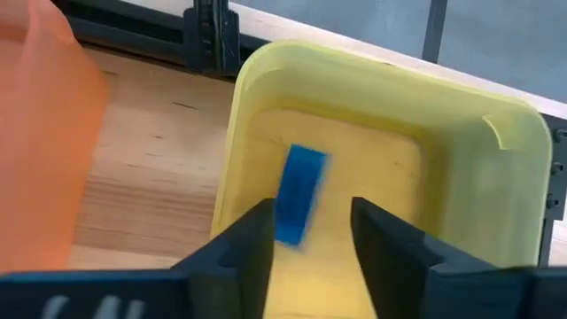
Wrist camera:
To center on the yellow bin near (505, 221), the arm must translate right.
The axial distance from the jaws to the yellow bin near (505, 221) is 20 mm.
